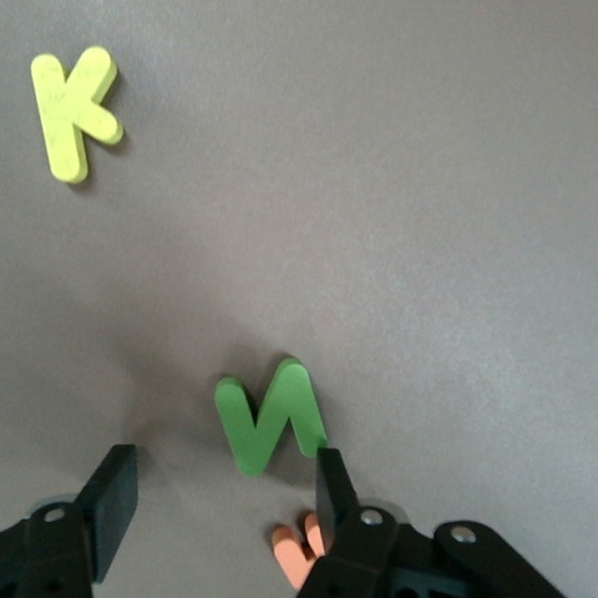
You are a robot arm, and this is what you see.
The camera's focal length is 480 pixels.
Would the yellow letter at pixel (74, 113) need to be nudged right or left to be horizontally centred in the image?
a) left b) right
b)

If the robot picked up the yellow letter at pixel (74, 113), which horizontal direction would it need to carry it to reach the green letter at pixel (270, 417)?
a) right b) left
a)

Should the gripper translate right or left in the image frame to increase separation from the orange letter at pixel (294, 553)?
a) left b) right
a)

